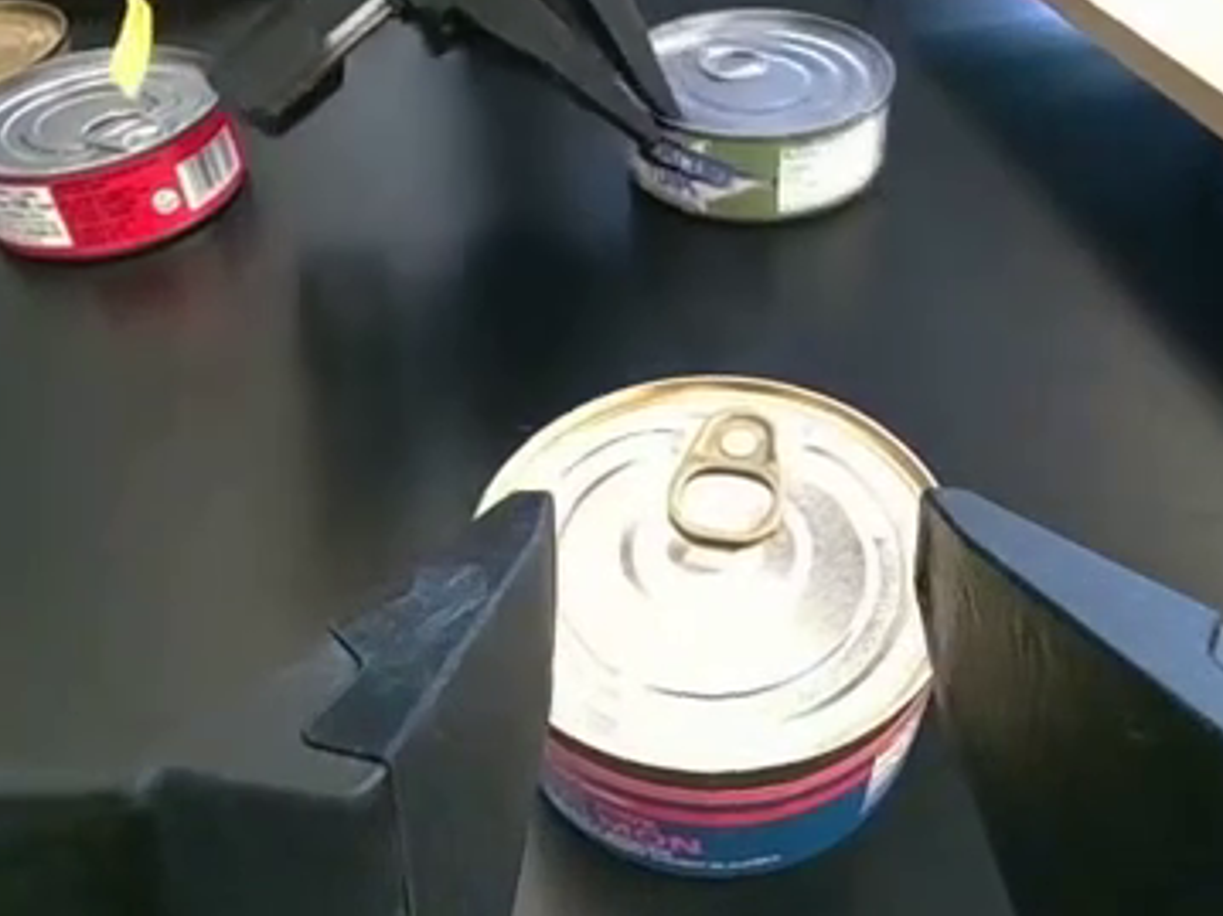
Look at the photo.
Dragging the silver tin at column 49, row 127 to the left in the image: away from the centre or toward the centre?
A. toward the centre B. away from the centre
Answer: B. away from the centre
Bucketing x into two bins where bin 0 is the left half, which does the part of the silver tin at column 49, row 127 fall in, column 0 or column 1?
A. column 1 B. column 0
Answer: B. column 0
